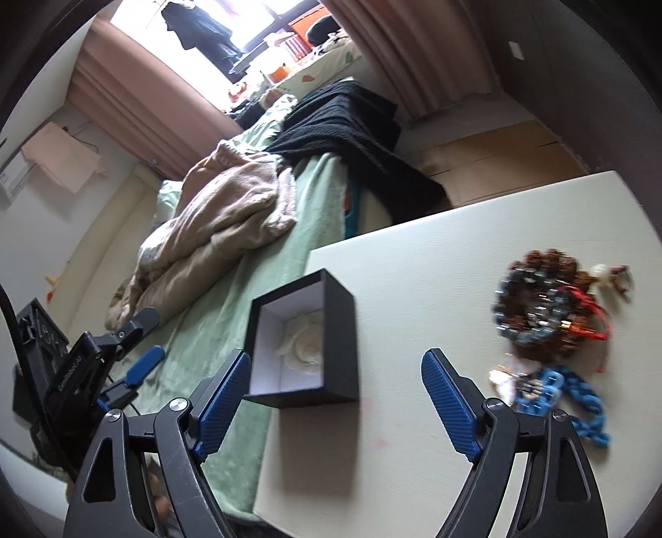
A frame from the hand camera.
[INFO] greater camera distance (the point at [168, 187], the point at [268, 404]): The point at [168, 187]
[INFO] the point at [270, 130] distance from viewpoint: 917 mm
[INFO] sensor-to-point at [495, 343] distance: 168 mm
